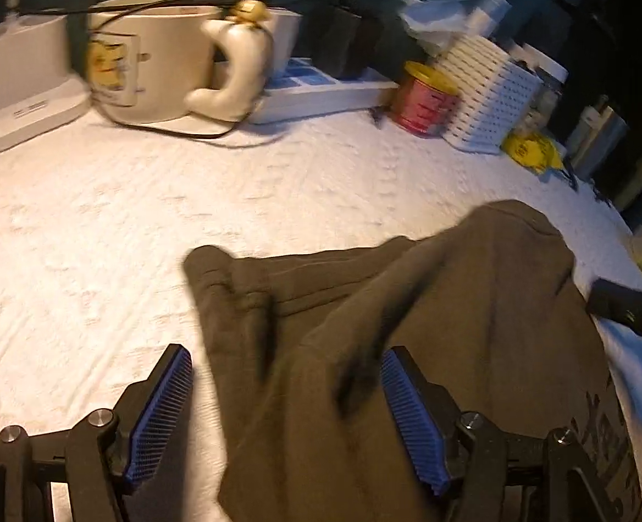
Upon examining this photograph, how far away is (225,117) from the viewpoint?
0.687 feet

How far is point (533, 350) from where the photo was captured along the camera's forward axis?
15.6 cm

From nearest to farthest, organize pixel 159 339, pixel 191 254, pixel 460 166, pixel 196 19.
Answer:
pixel 159 339 < pixel 191 254 < pixel 196 19 < pixel 460 166

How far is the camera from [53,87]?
17.4 cm

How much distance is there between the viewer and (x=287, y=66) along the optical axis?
26.1 centimetres

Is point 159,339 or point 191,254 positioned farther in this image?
point 191,254

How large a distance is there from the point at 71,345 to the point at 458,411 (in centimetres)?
13.5

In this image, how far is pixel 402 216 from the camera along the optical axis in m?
0.218

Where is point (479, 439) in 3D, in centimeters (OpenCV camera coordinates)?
(3.9, 4.2, 6.6)

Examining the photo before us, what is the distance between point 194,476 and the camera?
93 mm

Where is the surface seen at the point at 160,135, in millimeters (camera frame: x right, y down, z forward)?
(-103, -84, 194)

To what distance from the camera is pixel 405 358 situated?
10.2 centimetres

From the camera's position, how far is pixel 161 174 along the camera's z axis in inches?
6.78

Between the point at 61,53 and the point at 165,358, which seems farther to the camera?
the point at 61,53

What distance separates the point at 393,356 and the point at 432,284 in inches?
2.27

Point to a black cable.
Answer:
[191,136]

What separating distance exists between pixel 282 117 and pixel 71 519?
0.271 metres

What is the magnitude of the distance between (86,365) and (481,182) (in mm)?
334
